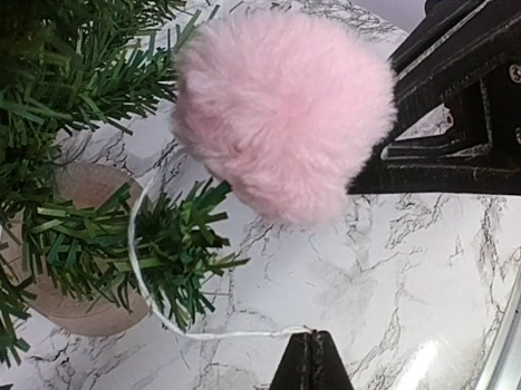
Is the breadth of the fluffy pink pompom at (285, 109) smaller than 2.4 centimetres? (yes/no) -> No.
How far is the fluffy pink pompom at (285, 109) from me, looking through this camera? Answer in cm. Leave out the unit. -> 7.6
